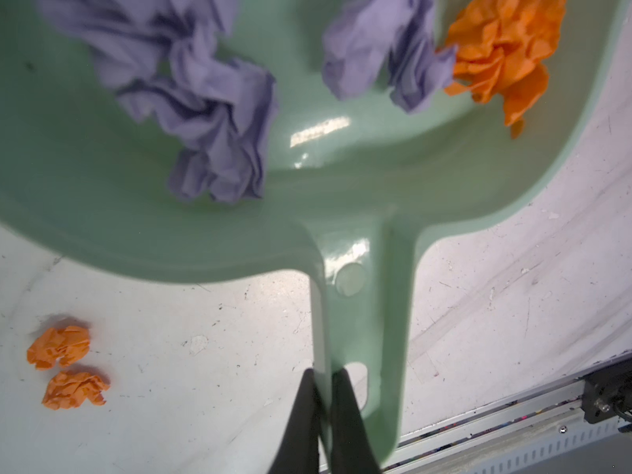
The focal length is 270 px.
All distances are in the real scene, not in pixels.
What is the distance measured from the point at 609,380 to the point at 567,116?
367mm

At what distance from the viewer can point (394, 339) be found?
0.267 ft

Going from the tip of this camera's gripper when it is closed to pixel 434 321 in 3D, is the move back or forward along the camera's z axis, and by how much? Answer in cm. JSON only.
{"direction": "forward", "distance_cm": 13.2}

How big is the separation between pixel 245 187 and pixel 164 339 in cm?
17.4

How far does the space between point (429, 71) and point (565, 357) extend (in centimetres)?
33.8

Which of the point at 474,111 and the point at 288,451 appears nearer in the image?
the point at 288,451

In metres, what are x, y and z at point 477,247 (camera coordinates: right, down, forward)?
(0.128, 0.007, 0.207)

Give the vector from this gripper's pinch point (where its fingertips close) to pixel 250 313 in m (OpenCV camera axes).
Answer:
(-0.052, 0.004, 0.108)

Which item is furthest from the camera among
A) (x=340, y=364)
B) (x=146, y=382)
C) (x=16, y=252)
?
(x=146, y=382)

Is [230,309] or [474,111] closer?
[474,111]

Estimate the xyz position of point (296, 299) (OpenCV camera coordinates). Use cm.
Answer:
(-1.5, 4.4, 20.3)

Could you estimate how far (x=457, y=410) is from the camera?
27.1cm

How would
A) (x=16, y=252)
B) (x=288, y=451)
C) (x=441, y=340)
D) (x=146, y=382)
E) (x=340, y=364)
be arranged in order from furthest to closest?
1. (x=441, y=340)
2. (x=146, y=382)
3. (x=16, y=252)
4. (x=340, y=364)
5. (x=288, y=451)

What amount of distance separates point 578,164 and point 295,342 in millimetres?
252

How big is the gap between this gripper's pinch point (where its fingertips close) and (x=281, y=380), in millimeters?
150

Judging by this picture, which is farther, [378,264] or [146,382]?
[146,382]

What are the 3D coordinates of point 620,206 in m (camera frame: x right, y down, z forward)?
(0.254, -0.023, 0.211)

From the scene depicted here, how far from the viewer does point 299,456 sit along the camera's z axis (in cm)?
6.1

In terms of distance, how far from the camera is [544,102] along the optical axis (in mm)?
75

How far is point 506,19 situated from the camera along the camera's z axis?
0.066 m

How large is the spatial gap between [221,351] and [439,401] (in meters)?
0.215

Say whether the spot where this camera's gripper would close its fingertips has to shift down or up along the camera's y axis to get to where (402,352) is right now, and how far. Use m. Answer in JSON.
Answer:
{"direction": "up", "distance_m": 0.017}

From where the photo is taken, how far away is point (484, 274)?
0.710 ft

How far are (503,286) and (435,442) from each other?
0.607 feet

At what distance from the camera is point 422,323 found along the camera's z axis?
226mm

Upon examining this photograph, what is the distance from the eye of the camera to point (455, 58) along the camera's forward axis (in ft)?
0.238

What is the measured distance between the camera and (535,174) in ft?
0.240
